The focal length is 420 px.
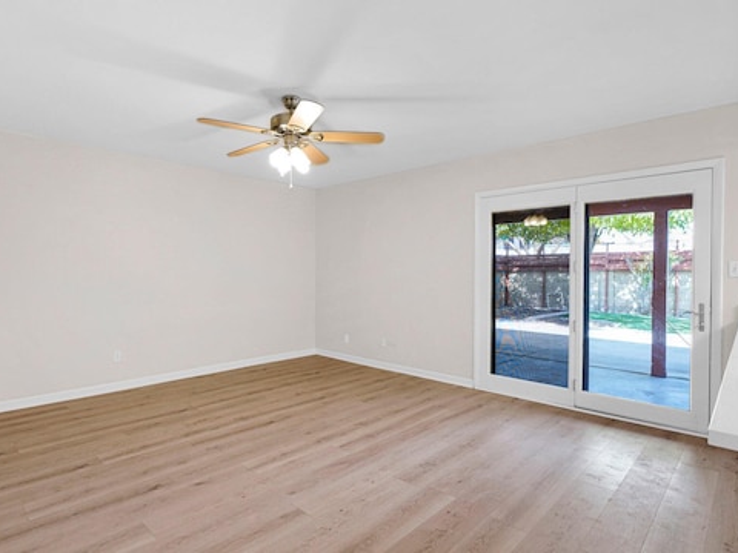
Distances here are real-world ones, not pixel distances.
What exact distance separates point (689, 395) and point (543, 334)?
1.23 m

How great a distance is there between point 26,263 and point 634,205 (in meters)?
5.63

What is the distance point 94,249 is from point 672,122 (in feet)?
18.1

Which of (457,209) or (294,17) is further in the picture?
(457,209)

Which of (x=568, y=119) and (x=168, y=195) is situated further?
(x=168, y=195)

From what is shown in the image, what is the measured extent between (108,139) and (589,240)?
4.74 meters

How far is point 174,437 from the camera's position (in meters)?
3.26

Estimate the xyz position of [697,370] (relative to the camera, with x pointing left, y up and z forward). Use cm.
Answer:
(-262, -76, 371)

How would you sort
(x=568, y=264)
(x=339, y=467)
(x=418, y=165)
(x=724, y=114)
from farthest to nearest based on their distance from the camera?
(x=418, y=165)
(x=568, y=264)
(x=724, y=114)
(x=339, y=467)

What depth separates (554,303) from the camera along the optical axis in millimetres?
4488

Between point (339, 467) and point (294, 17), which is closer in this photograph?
point (294, 17)

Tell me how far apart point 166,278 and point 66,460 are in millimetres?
2447

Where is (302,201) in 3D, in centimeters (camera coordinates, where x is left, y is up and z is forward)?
(105, 115, 647)

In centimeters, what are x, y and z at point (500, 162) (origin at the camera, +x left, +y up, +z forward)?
(-139, 123, 474)

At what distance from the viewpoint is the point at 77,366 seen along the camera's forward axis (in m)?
4.12

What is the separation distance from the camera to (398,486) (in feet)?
8.73

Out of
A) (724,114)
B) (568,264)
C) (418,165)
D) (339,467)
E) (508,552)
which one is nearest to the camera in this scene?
(508,552)

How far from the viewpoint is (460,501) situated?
99.4 inches

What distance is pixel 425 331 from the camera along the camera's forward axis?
17.7 feet

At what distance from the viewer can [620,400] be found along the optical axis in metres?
4.06

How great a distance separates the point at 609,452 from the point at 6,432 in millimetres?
4700

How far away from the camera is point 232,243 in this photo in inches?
218

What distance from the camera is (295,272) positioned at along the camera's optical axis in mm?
6406
